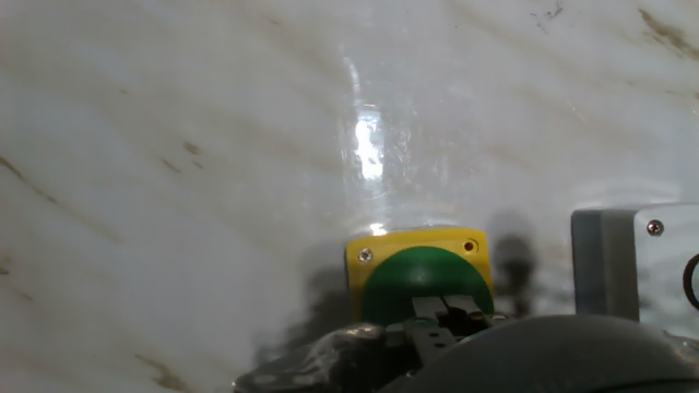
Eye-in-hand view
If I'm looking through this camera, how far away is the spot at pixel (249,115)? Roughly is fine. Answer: Around 12 inches.
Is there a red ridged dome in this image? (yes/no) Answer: No.
